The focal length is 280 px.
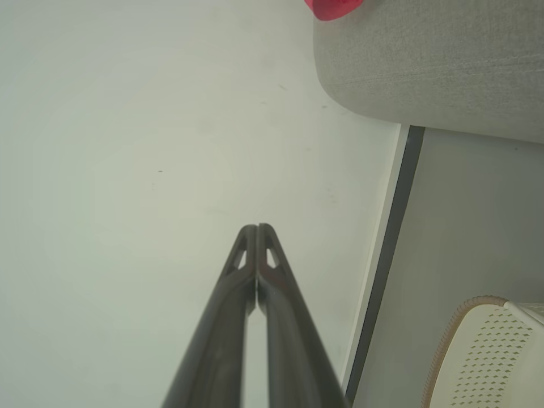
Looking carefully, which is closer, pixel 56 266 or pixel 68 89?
pixel 68 89

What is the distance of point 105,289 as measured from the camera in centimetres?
63.2

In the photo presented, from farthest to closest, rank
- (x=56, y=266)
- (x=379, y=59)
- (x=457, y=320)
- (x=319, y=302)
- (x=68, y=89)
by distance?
1. (x=319, y=302)
2. (x=56, y=266)
3. (x=68, y=89)
4. (x=457, y=320)
5. (x=379, y=59)

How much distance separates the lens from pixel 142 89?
49.9 cm

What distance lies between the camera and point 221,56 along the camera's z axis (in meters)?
0.502

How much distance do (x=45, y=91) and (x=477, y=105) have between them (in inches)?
24.78

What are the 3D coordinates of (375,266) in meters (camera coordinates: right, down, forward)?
(0.276, 0.166, 0.741)

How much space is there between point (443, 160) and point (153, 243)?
642 millimetres

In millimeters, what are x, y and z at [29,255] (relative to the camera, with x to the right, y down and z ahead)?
(-519, 111, 569)

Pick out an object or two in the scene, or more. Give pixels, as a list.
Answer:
- clothing (332,7)

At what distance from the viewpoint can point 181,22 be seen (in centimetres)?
47.1

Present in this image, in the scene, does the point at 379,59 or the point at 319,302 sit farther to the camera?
the point at 319,302

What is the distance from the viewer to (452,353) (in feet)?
1.377

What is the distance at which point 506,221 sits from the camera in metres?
0.444

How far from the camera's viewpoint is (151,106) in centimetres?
51.3

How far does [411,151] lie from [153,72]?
56.4 cm

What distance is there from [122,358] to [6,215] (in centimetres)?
45.1

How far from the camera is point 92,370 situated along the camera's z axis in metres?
0.712
